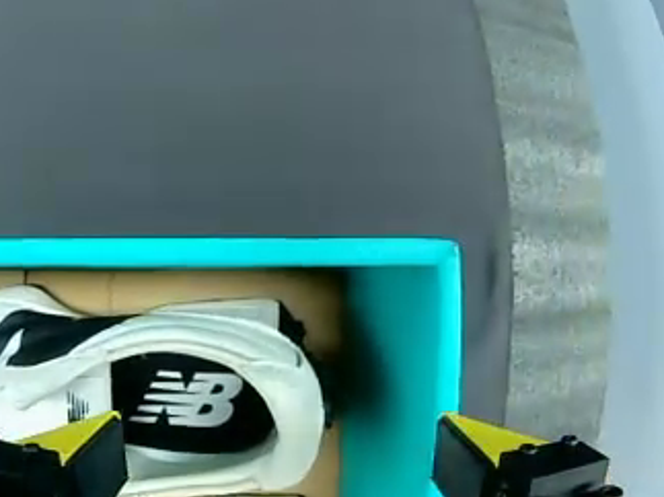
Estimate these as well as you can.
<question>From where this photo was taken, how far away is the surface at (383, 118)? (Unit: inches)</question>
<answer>11.5</answer>
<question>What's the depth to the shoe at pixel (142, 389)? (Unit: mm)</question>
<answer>199</answer>
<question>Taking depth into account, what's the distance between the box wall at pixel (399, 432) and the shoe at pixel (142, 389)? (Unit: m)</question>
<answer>0.129</answer>
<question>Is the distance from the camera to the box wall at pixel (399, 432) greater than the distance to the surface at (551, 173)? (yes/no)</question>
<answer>no</answer>
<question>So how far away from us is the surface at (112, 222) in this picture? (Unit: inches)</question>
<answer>9.8</answer>
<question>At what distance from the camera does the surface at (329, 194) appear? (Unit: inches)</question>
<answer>11.0</answer>
